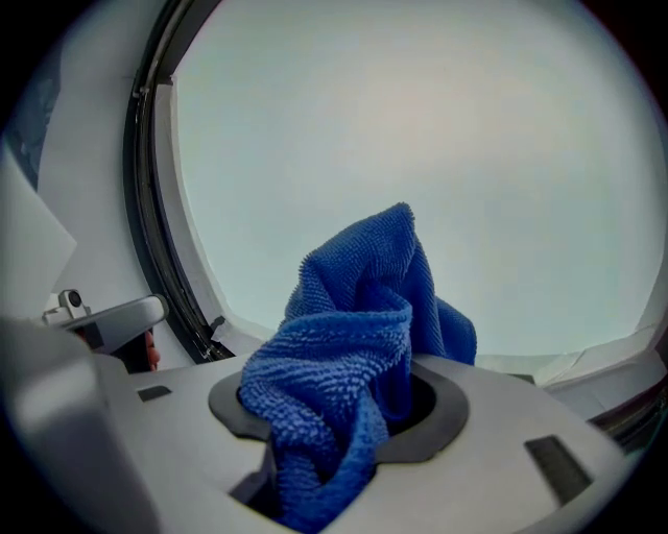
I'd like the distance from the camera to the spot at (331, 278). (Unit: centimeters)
7.9cm.

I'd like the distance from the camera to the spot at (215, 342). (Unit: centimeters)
30.1cm.

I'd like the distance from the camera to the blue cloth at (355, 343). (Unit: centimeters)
6.2cm.

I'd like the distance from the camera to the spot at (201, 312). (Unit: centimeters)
28.8cm.

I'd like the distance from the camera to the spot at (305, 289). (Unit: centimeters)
7.6cm.

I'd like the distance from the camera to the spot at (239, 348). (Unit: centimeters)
27.9cm.

